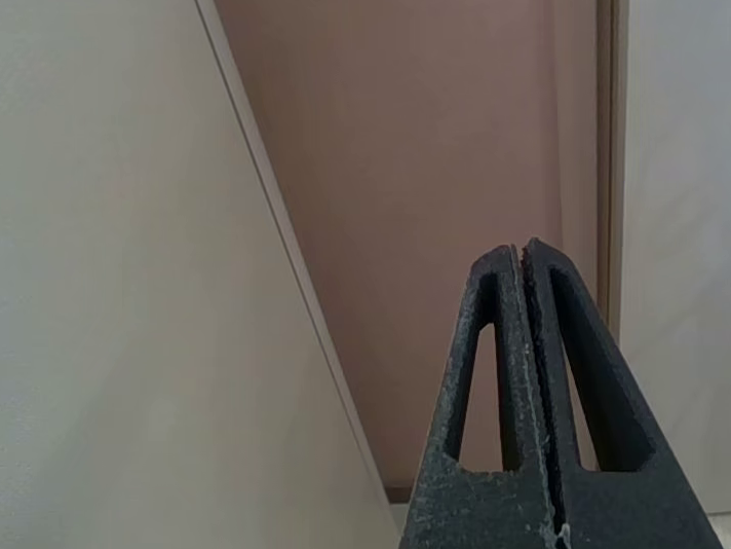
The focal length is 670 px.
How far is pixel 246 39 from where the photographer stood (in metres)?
0.588

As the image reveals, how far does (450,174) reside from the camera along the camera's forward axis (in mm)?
639

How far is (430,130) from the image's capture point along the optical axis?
24.12 inches

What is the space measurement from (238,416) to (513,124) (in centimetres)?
34.1

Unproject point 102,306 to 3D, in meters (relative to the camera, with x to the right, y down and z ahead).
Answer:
(-0.132, 0.017, 0.360)

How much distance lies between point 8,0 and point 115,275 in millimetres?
134

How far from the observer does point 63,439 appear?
0.326 m

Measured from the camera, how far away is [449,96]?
58.8 cm

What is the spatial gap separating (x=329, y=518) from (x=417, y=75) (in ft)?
1.313

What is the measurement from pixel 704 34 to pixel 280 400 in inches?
17.47

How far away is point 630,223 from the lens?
0.615m

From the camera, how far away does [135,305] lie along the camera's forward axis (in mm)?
384

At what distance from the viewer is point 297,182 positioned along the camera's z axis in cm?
67.5

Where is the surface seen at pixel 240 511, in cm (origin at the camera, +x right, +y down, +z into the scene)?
(-8.4, 16.2, 46.6)

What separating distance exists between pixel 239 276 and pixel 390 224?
22.8cm

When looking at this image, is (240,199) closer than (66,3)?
No

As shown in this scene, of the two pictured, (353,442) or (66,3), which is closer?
(66,3)

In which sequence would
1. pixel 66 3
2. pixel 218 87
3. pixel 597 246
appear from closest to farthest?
pixel 66 3 → pixel 218 87 → pixel 597 246

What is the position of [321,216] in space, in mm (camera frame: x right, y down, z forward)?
(-42, -59, 696)

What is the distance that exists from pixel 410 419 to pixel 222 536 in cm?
46.5

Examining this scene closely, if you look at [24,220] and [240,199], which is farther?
[240,199]

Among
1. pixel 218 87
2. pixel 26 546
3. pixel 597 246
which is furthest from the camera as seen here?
pixel 597 246

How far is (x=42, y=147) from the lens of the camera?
13.20 inches
